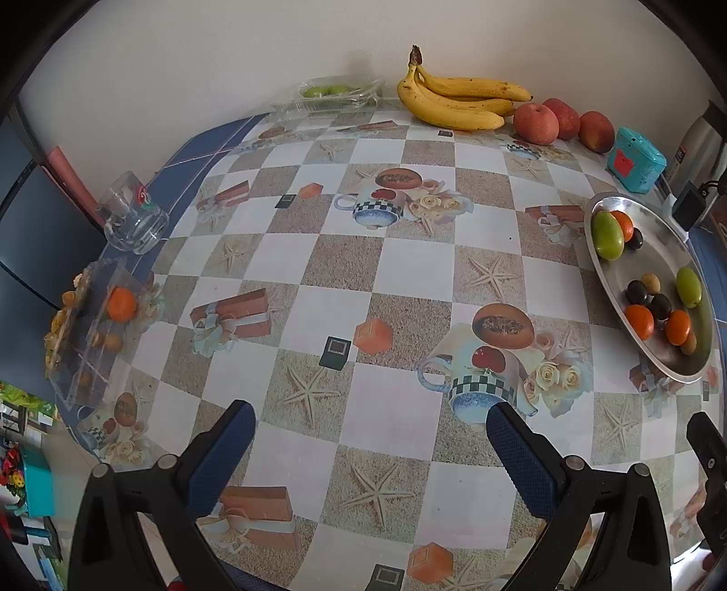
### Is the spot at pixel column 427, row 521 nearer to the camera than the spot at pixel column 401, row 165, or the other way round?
Looks like the spot at pixel column 427, row 521.

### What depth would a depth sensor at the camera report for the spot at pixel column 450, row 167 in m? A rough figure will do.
0.29 m or so.

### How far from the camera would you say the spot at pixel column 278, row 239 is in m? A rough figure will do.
It's about 0.28 m away.

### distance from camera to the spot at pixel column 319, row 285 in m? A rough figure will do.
Roughly 0.24 m.

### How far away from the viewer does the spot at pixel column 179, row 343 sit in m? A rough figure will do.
Looks like 0.24 m.

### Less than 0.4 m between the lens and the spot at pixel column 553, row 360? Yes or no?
yes

